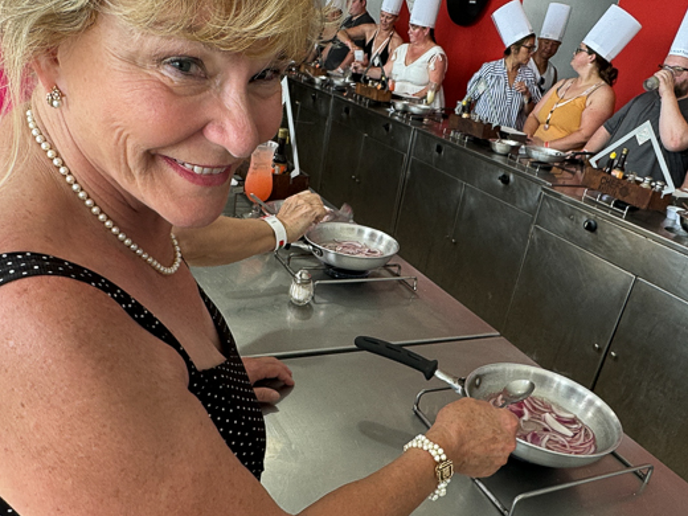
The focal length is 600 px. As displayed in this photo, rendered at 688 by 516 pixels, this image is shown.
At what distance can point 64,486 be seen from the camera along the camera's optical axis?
475 mm

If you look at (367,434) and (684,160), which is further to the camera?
(684,160)

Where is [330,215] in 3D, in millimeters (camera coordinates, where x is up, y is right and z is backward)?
(131, -43, -1867)

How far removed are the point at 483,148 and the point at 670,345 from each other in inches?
62.0

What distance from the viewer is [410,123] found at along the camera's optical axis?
401cm

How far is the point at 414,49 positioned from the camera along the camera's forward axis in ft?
18.0

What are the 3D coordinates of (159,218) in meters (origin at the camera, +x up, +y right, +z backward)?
(0.05, -0.25, -0.83)

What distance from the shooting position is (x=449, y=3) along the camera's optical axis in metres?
6.62

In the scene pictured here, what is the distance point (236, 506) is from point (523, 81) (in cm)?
467

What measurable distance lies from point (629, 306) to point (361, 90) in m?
2.86

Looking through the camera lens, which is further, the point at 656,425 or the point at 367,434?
the point at 656,425

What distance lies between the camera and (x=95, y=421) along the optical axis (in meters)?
0.47

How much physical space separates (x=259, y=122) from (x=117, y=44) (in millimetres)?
173

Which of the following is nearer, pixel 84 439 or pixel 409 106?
pixel 84 439

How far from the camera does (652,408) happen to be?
2.46m

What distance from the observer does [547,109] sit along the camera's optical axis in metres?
4.12

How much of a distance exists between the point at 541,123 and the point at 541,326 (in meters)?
1.72

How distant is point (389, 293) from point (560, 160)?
220 centimetres

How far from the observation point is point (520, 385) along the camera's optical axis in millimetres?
1137

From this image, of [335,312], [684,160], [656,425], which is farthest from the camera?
[684,160]

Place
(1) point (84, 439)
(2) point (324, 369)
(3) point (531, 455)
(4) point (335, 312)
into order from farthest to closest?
(4) point (335, 312) → (2) point (324, 369) → (3) point (531, 455) → (1) point (84, 439)

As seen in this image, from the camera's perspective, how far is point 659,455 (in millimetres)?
2472

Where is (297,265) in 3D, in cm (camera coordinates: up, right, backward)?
(-2, -13, -169)
